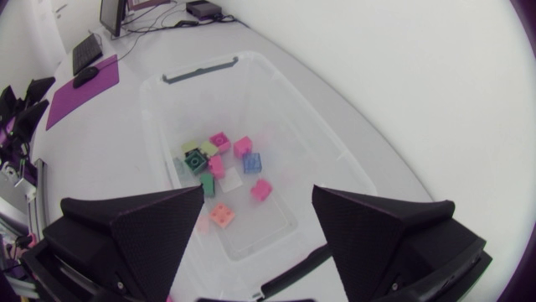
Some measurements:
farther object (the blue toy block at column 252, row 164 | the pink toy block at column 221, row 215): The blue toy block.
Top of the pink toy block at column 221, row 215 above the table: 1.0 inches.
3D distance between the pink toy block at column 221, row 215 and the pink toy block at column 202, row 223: 1.7 inches.
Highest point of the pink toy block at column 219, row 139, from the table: 1.0 inches.
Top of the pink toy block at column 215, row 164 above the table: 1.3 inches.
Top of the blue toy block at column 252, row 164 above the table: 1.2 inches.
